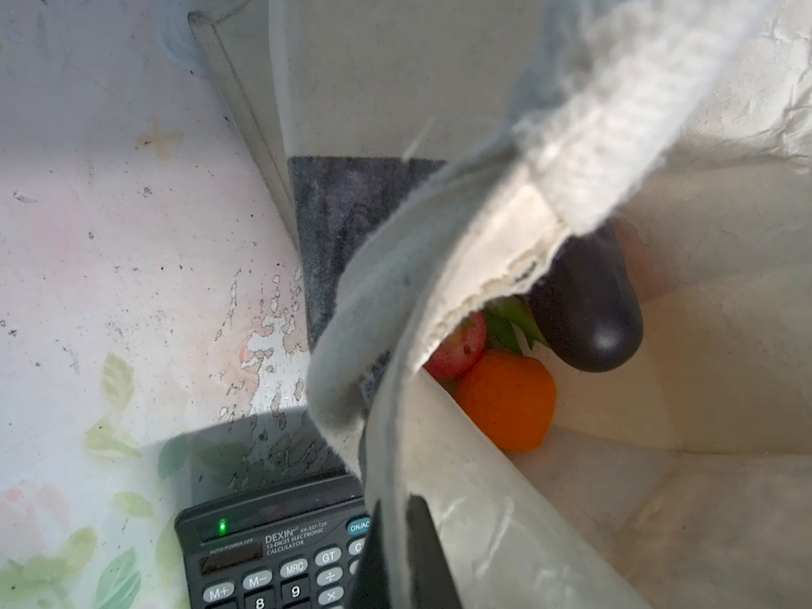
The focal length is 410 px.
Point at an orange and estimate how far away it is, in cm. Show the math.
Position in the image: (504, 395)
Edges: (477, 363), (546, 432)
Span in the image = sqrt((546 - 477)^2 + (432 - 363)^2) = 98 px
Physical span: about 5.8 cm
Depth = focal length * physical span / span in the image = 410 * 5.8 / 98 = 24.3 cm
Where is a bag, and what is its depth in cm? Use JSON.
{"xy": [771, 163], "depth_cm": 20.9}
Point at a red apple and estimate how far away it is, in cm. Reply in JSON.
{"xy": [459, 350], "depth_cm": 25.5}
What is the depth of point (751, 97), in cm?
19.4
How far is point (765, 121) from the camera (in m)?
0.20
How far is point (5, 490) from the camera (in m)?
0.22
